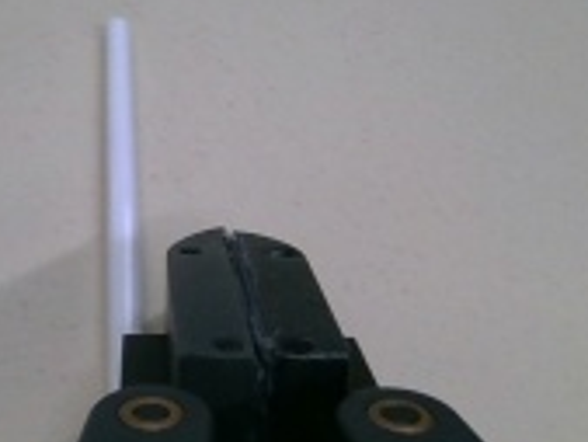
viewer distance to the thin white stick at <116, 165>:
117 mm
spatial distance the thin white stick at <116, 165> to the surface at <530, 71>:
94 mm
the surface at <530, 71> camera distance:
169 mm
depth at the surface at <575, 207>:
157 mm
